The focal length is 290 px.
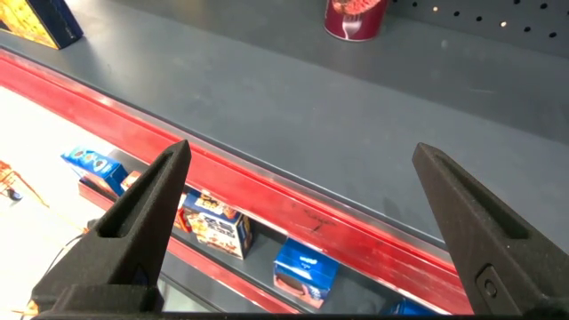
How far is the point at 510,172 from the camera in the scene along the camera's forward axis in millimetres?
266

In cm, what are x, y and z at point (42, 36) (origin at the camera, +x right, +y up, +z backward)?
(-26.8, 13.7, -32.1)

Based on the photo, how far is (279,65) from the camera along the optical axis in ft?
1.112

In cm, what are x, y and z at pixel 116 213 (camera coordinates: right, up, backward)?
(-4.8, -1.6, -8.3)

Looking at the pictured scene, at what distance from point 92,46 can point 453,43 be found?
461mm

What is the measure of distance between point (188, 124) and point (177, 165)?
183 millimetres

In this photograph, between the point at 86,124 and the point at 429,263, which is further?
the point at 86,124

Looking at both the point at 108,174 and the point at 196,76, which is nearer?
the point at 196,76

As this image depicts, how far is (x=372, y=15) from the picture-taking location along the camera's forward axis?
35.2 centimetres

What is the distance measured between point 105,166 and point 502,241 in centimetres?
70.7

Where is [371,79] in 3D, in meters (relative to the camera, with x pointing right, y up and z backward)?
(0.101, 0.091, -0.332)

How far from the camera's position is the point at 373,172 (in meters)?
0.256

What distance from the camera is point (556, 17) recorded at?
0.331 meters

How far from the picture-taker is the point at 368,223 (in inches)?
9.27

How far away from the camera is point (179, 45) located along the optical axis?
0.357 metres

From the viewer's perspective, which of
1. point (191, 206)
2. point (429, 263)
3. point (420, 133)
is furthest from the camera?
point (191, 206)

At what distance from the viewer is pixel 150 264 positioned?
0.085m

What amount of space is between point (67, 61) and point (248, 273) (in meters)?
0.451

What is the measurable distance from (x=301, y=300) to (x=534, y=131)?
0.432 m

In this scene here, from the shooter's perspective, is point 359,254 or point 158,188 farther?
point 359,254

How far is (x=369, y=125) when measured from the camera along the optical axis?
290 millimetres

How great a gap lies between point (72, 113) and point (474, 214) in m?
0.378

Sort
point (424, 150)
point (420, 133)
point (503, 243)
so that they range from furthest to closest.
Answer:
point (420, 133) > point (424, 150) > point (503, 243)
